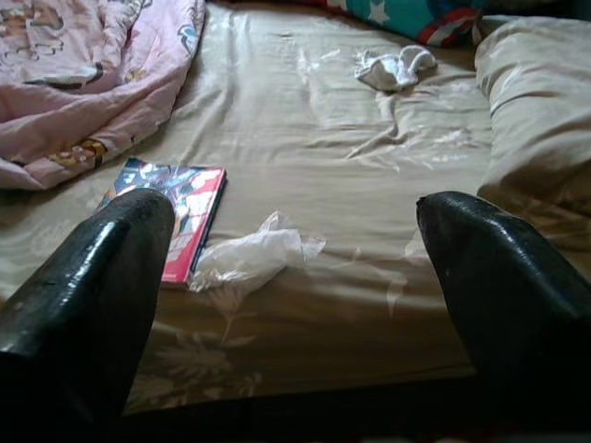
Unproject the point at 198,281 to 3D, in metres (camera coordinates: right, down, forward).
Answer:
(-0.111, 0.069, 0.432)

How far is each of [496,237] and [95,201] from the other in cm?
55.1

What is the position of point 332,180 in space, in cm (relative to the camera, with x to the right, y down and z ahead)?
(5.8, -6.3, 58.8)

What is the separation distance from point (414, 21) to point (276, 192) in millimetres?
661

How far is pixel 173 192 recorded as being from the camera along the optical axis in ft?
1.75

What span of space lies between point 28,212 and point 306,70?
0.61 metres

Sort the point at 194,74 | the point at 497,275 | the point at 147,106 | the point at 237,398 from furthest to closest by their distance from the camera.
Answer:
the point at 194,74
the point at 147,106
the point at 237,398
the point at 497,275

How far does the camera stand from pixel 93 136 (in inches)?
22.70

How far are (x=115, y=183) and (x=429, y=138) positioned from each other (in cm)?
53.4

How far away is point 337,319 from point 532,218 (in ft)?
0.99

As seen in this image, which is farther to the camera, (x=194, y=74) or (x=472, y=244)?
(x=194, y=74)

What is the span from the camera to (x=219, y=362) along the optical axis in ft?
1.47

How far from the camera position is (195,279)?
0.43 metres

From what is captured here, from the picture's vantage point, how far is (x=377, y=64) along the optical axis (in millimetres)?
808

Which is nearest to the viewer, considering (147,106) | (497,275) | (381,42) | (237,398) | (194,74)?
(497,275)

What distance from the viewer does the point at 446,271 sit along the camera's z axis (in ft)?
0.29

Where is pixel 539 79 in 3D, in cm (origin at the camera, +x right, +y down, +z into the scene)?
(41.6, -24.2, 63.8)

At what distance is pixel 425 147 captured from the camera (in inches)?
26.32

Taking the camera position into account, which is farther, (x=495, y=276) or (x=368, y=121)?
(x=368, y=121)

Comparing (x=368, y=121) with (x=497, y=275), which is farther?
(x=368, y=121)

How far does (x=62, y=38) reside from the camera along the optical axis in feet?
2.77

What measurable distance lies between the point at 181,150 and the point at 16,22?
669mm

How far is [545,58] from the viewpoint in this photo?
0.69m
